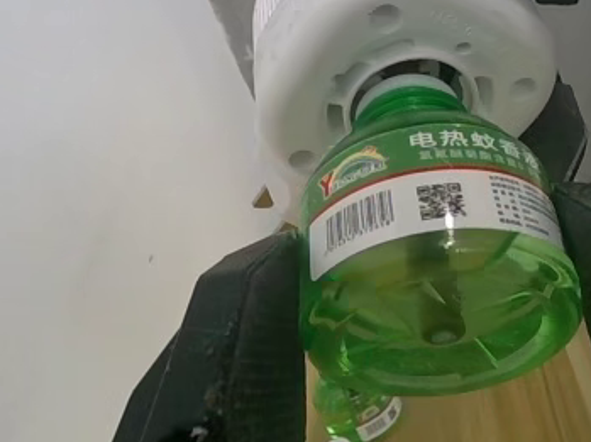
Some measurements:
**Question:** Does the green liquid bottle at column 441, row 283 measure less than 0.57 inches from side to side? Answer yes or no.
**Answer:** No.

**Question:** Quick question, how long is the green liquid bottle at column 441, row 283? Spell it out.
**Answer:** Two inches.

